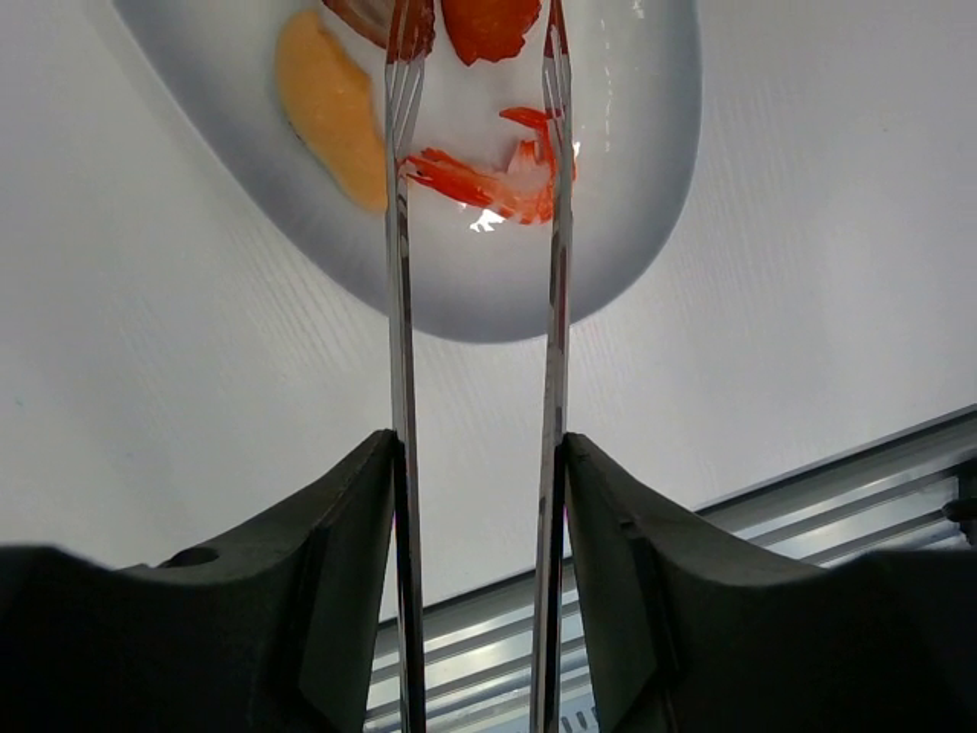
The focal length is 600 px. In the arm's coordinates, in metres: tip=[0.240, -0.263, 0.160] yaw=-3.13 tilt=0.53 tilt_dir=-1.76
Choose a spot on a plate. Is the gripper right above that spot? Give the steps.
Plate: at (480, 268)
Going straight down, the gripper lands at: (453, 324)
Error right in the picture ≈ 0.013 m
Error up in the picture ≈ 0.021 m
Picture right, in the arm's axes = (cos(yaw), sin(yaw)) = (cos(-3.13), sin(-3.13)) = (-1.000, -0.012)
Picture up, in the arm's axes = (-sin(yaw), cos(yaw)) = (0.012, -1.000)
Move = error right × picture right + error up × picture up = 0.013 × (-1.000, -0.012) + 0.021 × (0.012, -1.000) = (-0.013, -0.021) m
New position = tip + move = (0.240, -0.263) + (-0.013, -0.021) = (0.227, -0.284) m
Distance to move = √((-0.013)² + (-0.021)²) = 0.025 m
Lined up (within 0.02 m)? 0.025 ≥ 0.02, so no
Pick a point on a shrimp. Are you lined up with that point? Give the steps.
Shrimp: at (516, 191)
Going straight down, the gripper lands at: (453, 324)
Error right in the picture ≈ 0.029 m
Error up in the picture ≈ 0.055 m
Picture right, in the arm's axes = (cos(yaw), sin(yaw)) = (cos(-3.13), sin(-3.13)) = (-1.000, -0.012)
Picture up, in the arm's axes = (-sin(yaw), cos(yaw)) = (0.012, -1.000)
Move = error right × picture right + error up × picture up = 0.029 × (-1.000, -0.012) + 0.055 × (0.012, -1.000) = (-0.028, -0.055) m
New position = tip + move = (0.240, -0.263) + (-0.028, -0.055) = (0.212, -0.318) m
Distance to move = √((-0.028)² + (-0.055)²) = 0.062 m
Lined up (within 0.02 m)? 0.062 ≥ 0.02, so no
